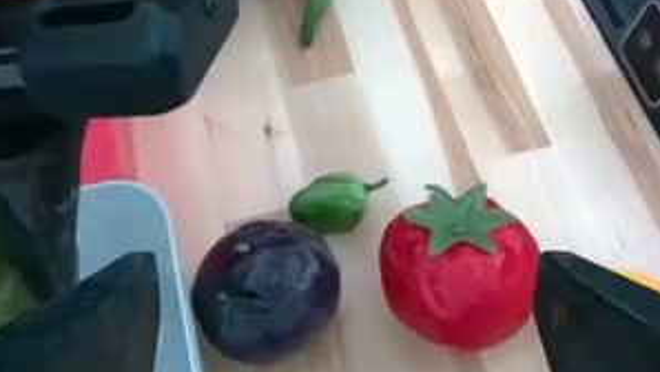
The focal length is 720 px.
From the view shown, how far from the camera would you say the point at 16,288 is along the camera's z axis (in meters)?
0.200

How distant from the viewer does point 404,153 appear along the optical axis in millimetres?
384

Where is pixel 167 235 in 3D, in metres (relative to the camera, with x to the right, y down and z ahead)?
(-0.069, 0.021, 0.300)

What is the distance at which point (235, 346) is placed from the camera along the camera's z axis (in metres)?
0.295

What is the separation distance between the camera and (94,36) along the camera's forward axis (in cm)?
13.3

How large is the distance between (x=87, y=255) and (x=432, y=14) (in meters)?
0.241

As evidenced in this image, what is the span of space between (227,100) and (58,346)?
33.7cm

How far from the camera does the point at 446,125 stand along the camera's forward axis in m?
0.392

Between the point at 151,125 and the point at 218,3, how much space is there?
0.252 meters

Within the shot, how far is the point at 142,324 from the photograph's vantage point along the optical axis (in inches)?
3.77

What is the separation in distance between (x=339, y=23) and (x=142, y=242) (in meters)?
0.184

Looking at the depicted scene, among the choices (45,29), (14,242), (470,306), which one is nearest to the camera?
(45,29)

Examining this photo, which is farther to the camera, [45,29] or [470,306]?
[470,306]

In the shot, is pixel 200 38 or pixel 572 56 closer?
pixel 200 38

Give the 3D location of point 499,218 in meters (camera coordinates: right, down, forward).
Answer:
(0.069, 0.013, 0.304)

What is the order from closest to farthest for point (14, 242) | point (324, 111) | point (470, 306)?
point (14, 242), point (470, 306), point (324, 111)

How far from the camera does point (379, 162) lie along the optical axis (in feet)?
1.254

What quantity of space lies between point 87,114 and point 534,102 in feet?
0.992

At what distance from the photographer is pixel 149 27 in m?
0.133

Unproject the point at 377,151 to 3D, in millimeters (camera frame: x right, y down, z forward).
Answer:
(24, -19, 386)

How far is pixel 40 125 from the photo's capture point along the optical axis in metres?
0.161

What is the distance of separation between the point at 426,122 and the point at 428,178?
0.112ft
